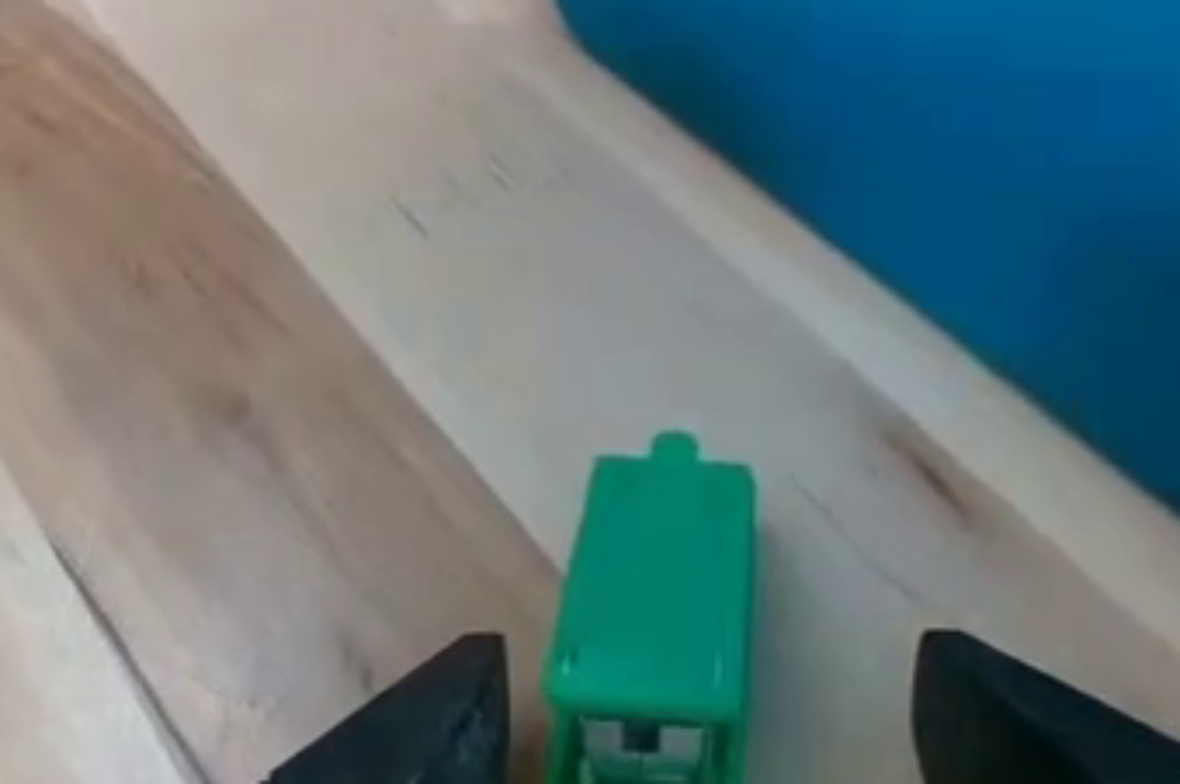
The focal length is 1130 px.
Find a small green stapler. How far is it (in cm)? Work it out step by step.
Pixel: (654, 646)
Edge pixels: (554, 634), (752, 637)
Apparent size = √((752 − 554)² + (637 − 634)²) = 198 px
True size ≈ 1.8 cm
Distance from the camera = focal length × true size ÷ apparent size = 1130 × 1.8 ÷ 198 = 10.3 cm
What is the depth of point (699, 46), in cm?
14.3
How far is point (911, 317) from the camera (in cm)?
14.2
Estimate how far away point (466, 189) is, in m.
0.158
